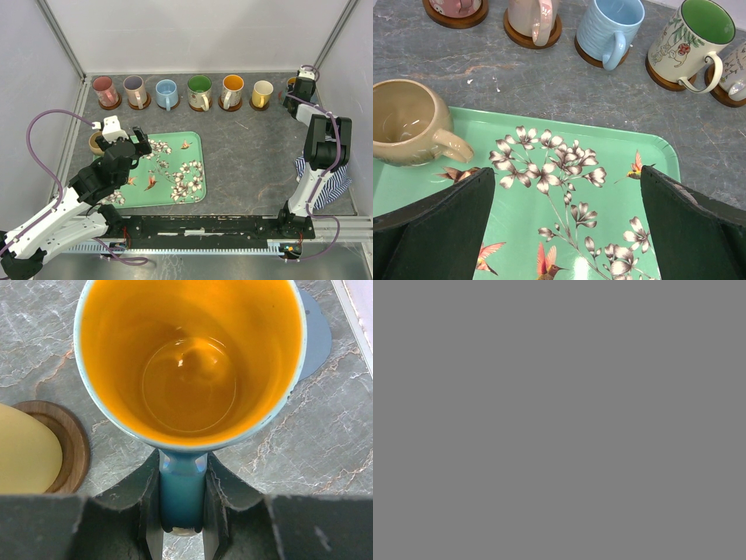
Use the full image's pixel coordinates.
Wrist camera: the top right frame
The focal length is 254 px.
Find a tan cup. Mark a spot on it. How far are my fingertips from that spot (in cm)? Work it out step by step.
Where the fingertips would meet: pixel (566, 173), depth ~ 14.9 cm
Tan cup: pixel (406, 123), depth ~ 34.4 cm
Forward = object depth - fingertip depth = 34.4 - 14.9 = 19.5 cm
Right of the fingertips ~ -22.2 cm
Down from the fingertips ~ -4.4 cm
Straight-line distance = sqrt(forward**2 + right**2 + down**2) = sqrt(19.5**2 + (-22.2)**2 + (-4.4)**2) = 29.9 cm
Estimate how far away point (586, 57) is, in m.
0.470
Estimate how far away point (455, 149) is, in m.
0.296
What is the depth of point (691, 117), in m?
0.486
